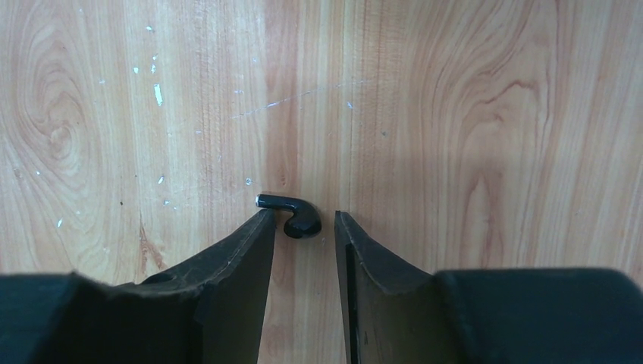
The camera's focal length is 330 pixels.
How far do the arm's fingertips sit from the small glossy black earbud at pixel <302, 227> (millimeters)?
4 mm
